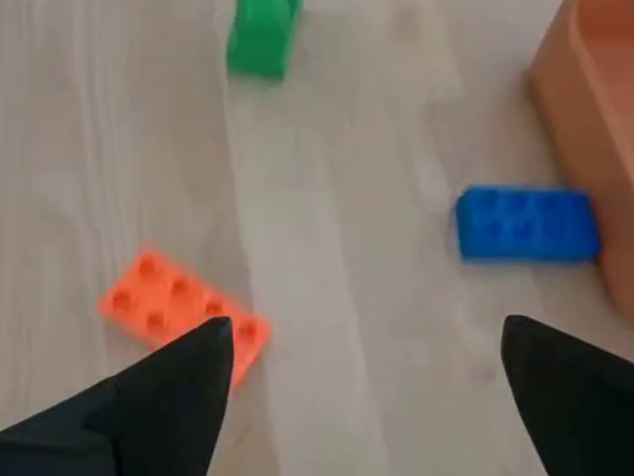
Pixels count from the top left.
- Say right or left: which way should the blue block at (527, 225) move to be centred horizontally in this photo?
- Left
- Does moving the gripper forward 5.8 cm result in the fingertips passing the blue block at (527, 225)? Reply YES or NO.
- NO
